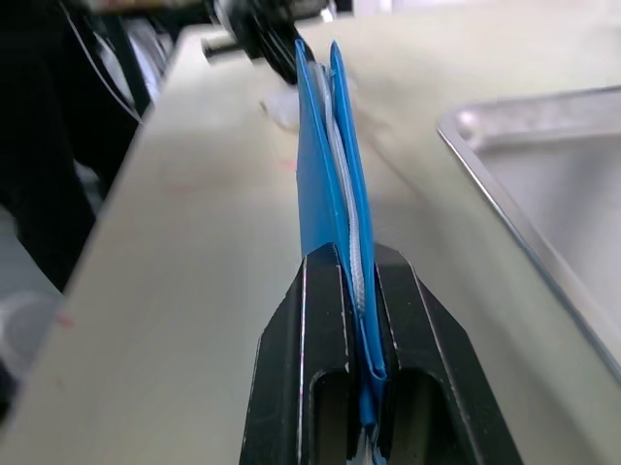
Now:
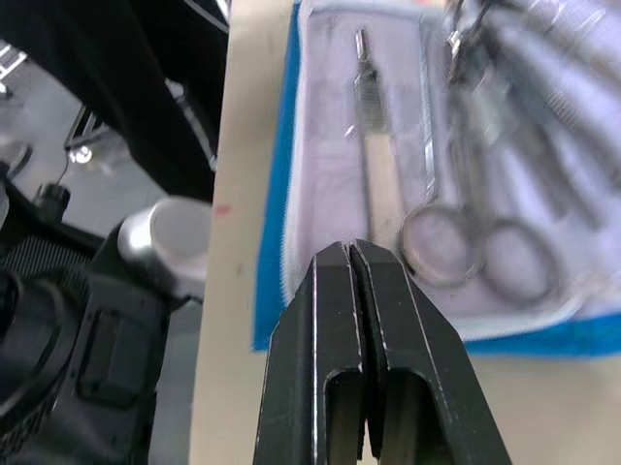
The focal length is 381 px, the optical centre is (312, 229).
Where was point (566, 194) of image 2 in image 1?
hidden
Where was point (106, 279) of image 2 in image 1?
out of view
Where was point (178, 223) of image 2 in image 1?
[41, 321]
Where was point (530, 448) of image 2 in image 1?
out of view
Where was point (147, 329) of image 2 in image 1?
out of view
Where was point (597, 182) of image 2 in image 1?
hidden
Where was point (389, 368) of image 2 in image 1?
on the gripper
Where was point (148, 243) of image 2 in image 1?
out of view
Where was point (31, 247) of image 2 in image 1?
out of view
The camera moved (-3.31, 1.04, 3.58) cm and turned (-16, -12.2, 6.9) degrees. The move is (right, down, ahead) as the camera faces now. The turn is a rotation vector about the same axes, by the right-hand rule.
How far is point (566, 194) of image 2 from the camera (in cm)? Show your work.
In image 1: hidden, so can't triangulate
Estimated depth ≈ 10.4 cm
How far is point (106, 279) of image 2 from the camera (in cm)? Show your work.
In image 1: out of view, so can't triangulate
Estimated depth ≈ 28.4 cm
